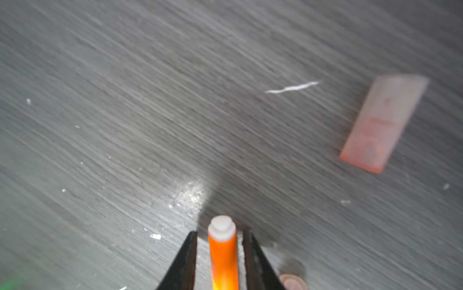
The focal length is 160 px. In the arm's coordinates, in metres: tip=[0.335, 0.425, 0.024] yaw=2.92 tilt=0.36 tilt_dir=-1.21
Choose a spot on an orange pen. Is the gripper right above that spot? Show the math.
Orange pen: at (223, 256)
Going straight down, the gripper lands at: (220, 238)
Gap right in the image ≈ 0.004 m
Gap up in the image ≈ -0.003 m
Image right, in the arm's axes = (cos(yaw), sin(yaw)) = (cos(2.92), sin(2.92)) = (-0.976, 0.220)
Image up, in the arm's axes = (-sin(yaw), cos(yaw)) = (-0.220, -0.976)
Move = gap right · image right + gap up · image up = 0.004 · (-0.976, 0.220) + (-0.003) · (-0.220, -0.976) = (-0.003, 0.004) m
New position = tip + move = (0.335, 0.425) + (-0.003, 0.004) = (0.332, 0.429) m
Distance to move = √((-0.003)² + 0.004²) = 0.005 m
Lined up (within 0.02 m)? 0.005 < 0.02, so yes
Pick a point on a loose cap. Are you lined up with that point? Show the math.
Loose cap: at (386, 122)
Going straight down, the gripper lands at: (220, 238)
Gap right in the image ≈ 0.068 m
Gap up in the image ≈ 0.063 m
Image right, in the arm's axes = (cos(yaw), sin(yaw)) = (cos(2.92), sin(2.92)) = (-0.976, 0.220)
Image up, in the arm's axes = (-sin(yaw), cos(yaw)) = (-0.220, -0.976)
Move = gap right · image right + gap up · image up = 0.068 · (-0.976, 0.220) + 0.063 · (-0.220, -0.976) = (-0.080, -0.047) m
New position = tip + move = (0.335, 0.425) + (-0.080, -0.047) = (0.255, 0.378) m
Distance to move = √((-0.080)² + (-0.047)²) = 0.093 m
Lined up (within 0.02 m)? 0.093 ≥ 0.02, so no
